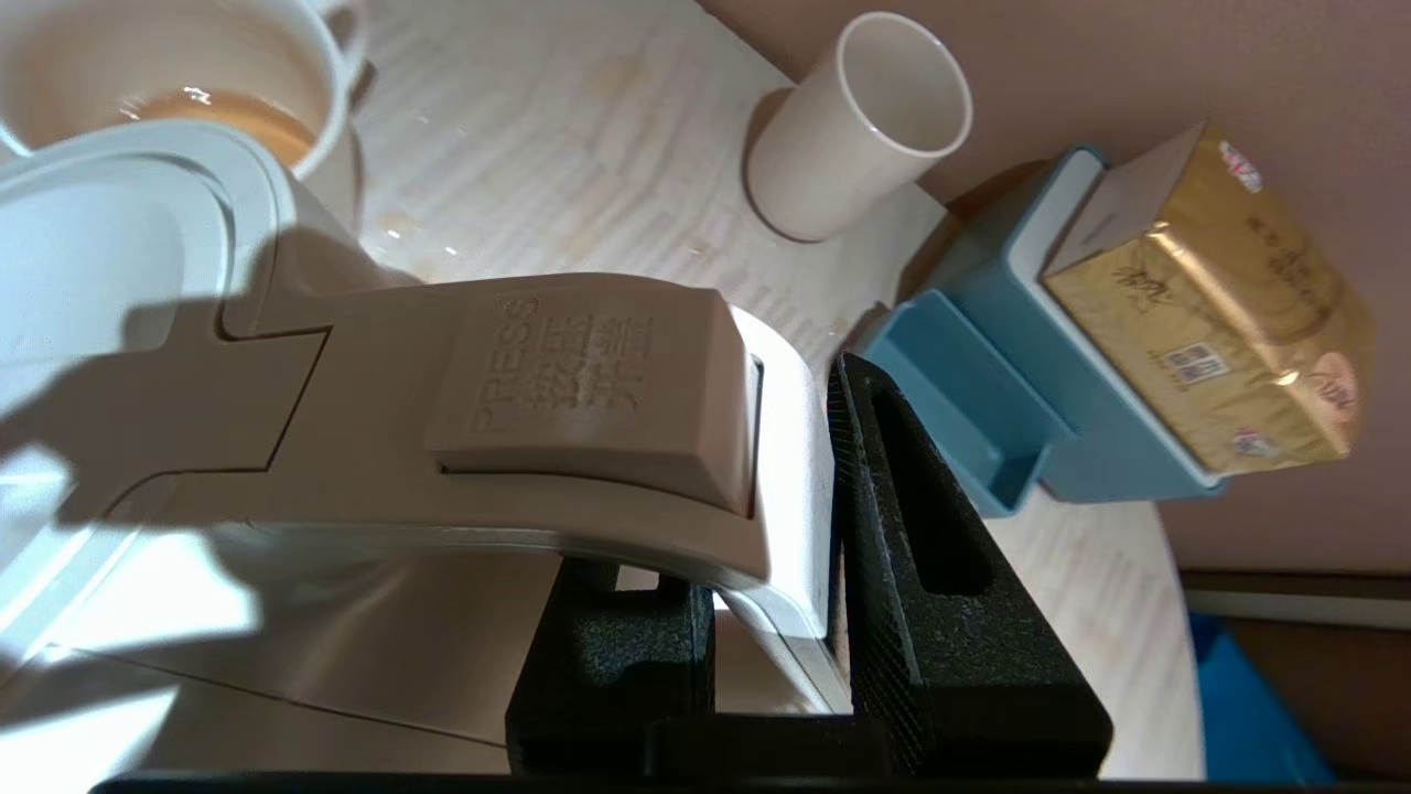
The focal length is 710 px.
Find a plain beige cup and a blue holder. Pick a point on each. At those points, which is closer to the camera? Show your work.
Plain beige cup: pixel (859, 122), depth ~ 29.9 cm
Blue holder: pixel (991, 409), depth ~ 38.8 cm
Comparison: 29.9 < 38.8
Answer: plain beige cup
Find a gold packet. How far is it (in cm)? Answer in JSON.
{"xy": [1213, 298], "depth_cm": 28.9}
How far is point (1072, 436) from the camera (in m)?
0.370
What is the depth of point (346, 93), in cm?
21.7
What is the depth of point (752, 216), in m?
0.386
